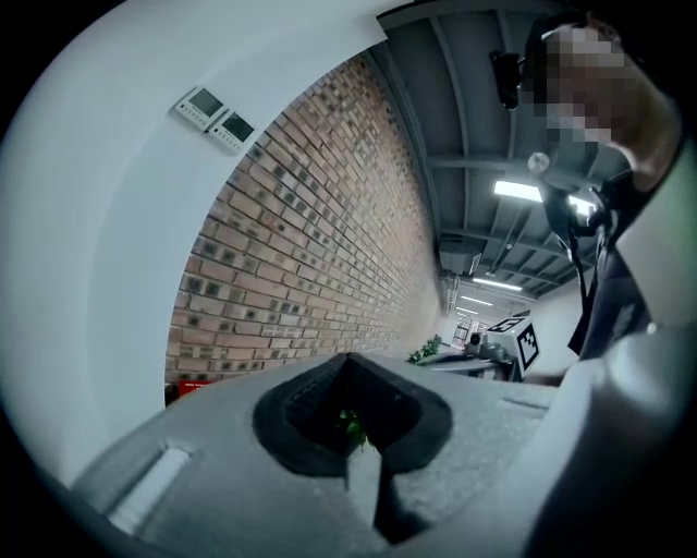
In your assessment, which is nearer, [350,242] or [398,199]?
[350,242]

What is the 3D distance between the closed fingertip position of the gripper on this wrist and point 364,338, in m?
1.432

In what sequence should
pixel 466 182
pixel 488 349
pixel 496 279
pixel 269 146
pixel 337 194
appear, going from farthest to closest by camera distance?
pixel 496 279 > pixel 466 182 > pixel 337 194 > pixel 269 146 > pixel 488 349

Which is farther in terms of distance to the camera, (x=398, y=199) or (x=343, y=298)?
(x=398, y=199)

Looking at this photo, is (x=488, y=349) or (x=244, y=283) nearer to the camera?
(x=488, y=349)

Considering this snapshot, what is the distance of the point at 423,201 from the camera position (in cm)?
201.7

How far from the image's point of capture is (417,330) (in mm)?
3745

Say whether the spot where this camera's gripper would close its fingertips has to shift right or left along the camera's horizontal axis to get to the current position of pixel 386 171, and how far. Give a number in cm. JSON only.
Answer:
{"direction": "right", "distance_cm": 29.2}

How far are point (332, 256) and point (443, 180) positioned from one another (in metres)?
2.098

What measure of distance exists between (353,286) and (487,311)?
597.9 centimetres

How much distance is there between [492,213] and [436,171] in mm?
1125

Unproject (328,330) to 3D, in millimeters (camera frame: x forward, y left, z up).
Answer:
(994, 120, -355)

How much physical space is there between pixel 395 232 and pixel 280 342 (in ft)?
4.279

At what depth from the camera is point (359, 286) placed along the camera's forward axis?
1.176 meters

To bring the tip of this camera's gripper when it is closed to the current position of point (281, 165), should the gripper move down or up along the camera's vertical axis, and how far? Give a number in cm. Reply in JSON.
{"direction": "up", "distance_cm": 47.8}

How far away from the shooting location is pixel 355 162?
0.854 meters

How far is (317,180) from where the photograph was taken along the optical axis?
68.9cm

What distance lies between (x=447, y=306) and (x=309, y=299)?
5.993 metres

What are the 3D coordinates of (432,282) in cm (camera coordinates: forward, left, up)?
(395.7, -221.1, -21.8)

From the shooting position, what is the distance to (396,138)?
1.164m

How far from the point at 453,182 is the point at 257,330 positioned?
2654 mm

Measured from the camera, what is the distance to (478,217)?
217.4 centimetres

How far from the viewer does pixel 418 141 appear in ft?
4.319

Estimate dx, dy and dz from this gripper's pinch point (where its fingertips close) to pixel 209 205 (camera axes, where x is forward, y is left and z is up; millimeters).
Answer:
(181, 321, 210)

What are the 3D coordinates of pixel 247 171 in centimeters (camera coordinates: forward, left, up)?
(45.6, 34.1, 35.2)

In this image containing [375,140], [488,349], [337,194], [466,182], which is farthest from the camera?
[466,182]

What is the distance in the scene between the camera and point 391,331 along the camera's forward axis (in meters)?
2.035
